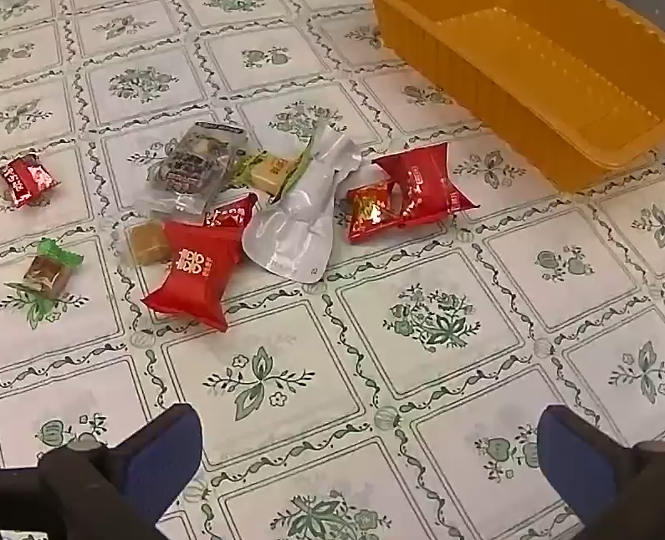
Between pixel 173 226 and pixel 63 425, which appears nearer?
pixel 63 425

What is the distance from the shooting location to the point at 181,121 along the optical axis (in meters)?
0.43

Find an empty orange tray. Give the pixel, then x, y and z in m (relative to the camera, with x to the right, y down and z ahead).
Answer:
[542, 55], at (0.191, -0.197, 0.526)

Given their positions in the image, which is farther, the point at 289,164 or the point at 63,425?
the point at 289,164

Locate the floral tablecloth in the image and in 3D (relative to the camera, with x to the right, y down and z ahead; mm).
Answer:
(429, 318), at (54, 27, 346)

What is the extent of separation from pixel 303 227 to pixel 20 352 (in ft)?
0.57

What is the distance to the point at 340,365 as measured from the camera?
1.061 ft

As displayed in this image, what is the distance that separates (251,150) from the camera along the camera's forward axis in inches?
16.38

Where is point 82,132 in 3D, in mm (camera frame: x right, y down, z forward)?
(-180, -97, 414)

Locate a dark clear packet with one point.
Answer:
[198,164]

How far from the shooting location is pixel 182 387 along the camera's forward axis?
1.010 ft

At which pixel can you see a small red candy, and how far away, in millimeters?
(26,178), 364 millimeters

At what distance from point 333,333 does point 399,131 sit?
17.5 cm

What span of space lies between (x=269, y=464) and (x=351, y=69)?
320 millimetres

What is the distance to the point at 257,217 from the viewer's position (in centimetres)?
34.1

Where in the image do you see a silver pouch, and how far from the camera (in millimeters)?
[302, 210], 354 millimeters

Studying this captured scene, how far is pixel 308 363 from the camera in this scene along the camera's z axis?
323 millimetres

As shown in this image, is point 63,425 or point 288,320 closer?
point 63,425

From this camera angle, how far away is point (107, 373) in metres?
0.31

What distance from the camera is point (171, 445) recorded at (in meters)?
0.12

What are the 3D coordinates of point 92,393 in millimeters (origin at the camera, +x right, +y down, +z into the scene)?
(-124, 63, 300)

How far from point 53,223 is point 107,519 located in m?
0.33

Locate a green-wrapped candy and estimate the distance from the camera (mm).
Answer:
(48, 268), 327 mm
